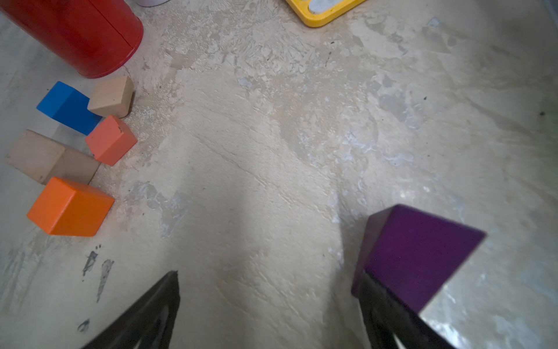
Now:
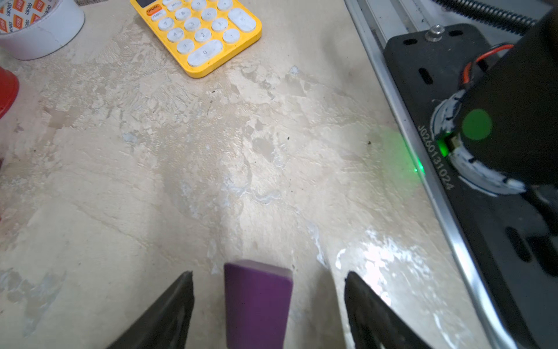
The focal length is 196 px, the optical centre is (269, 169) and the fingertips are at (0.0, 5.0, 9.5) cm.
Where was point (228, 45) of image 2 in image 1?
out of view
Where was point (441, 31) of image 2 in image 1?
out of view
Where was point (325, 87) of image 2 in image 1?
[477, 44]
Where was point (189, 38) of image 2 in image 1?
out of view
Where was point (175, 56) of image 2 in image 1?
[294, 3]
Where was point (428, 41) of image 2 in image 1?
out of view
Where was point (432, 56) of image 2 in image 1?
out of view
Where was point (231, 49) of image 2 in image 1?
out of view
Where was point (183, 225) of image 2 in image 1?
[301, 171]
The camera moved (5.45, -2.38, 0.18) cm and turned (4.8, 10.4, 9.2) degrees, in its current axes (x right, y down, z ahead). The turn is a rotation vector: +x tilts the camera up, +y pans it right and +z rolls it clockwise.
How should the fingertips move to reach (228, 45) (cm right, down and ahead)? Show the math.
Match in image 1: out of view, so can't triangulate
Depth ≈ 17.6 cm
Right of the camera ≈ -3.7 cm
Down from the camera ≈ -10.4 cm
Offset = (right, down, depth) - fingertips = (-3.7, -10.4, 17.6) - (0.0, 5.0, 9.5) = (-3.7, -15.4, 8.1) cm
If I closed now, would that point be between the fingertips? no
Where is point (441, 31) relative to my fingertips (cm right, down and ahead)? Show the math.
Match in image 1: out of view, so can't triangulate
Depth ≈ 14.6 cm
Right of the camera ≈ 13.0 cm
Down from the camera ≈ -9.6 cm
Offset = (right, down, depth) - fingertips = (13.0, -9.6, 14.6) - (0.0, 5.0, 9.5) = (13.0, -14.6, 5.1) cm
If I closed now, would that point be between the fingertips? no
